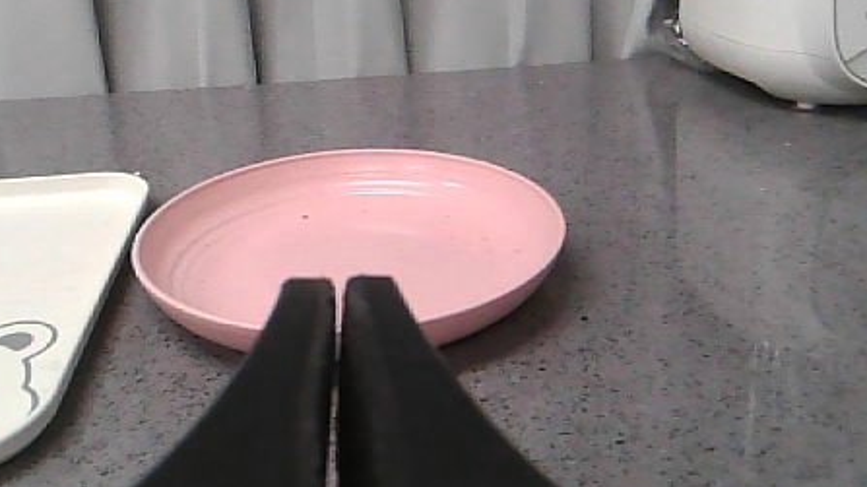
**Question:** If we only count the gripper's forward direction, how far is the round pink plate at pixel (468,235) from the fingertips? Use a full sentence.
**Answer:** The gripper's remaining advance to be level with the round pink plate at pixel (468,235) is 12.7 in.

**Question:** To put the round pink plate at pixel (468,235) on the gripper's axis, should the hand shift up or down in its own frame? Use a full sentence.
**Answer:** To aim directly at the round pink plate at pixel (468,235), the end effector must shift, in its own frame, down.

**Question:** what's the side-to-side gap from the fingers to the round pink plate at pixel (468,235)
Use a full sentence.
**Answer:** Taken left-right from the claw, the round pink plate at pixel (468,235) is located 2.7 in to the right.

